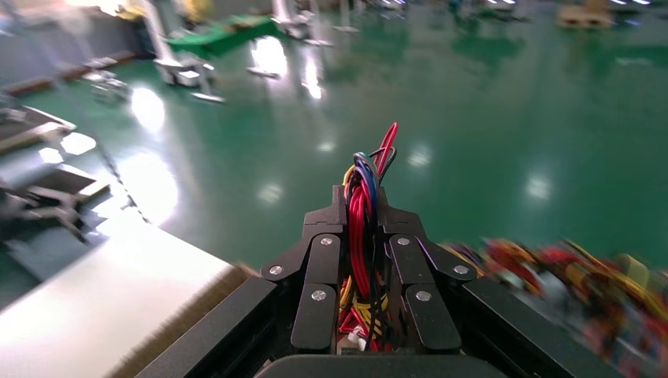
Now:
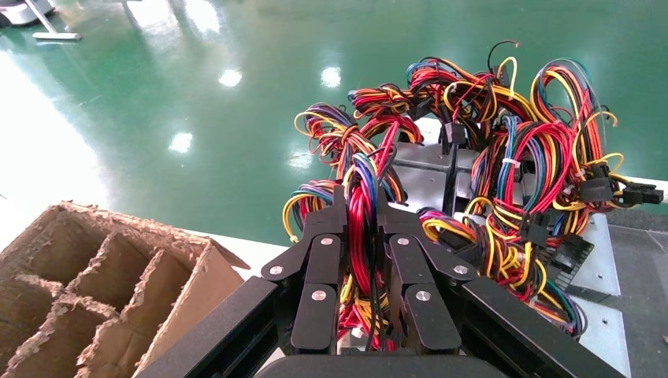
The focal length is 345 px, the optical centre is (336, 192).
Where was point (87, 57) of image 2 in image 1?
[226, 117]
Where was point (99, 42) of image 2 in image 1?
[238, 107]
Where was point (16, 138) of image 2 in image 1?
[159, 172]
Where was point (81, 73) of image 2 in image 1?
[219, 129]
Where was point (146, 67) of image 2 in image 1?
[269, 133]
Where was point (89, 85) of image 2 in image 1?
[222, 139]
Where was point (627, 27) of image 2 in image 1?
out of view
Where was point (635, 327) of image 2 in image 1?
out of view
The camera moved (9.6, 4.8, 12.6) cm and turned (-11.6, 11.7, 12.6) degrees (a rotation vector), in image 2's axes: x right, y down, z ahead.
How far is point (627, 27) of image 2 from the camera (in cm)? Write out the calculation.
Same point in image 1: out of view, so can't triangulate
Depth by eye ≈ 214.6 cm
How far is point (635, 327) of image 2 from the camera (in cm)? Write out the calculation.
Same point in image 1: out of view, so can't triangulate
Depth by eye ≈ 40.4 cm
